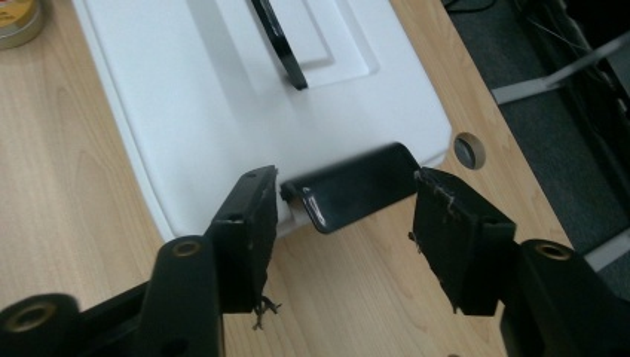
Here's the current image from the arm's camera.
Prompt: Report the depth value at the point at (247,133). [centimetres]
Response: 15.7 cm.

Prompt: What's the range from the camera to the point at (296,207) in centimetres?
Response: 15.1 cm.

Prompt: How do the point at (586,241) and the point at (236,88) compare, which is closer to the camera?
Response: The point at (236,88).

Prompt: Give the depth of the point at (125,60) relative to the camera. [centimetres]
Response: 14.7 cm.

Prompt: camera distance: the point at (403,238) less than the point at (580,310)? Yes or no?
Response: No.

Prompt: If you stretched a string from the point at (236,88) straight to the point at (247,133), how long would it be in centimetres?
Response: 2.4 cm.

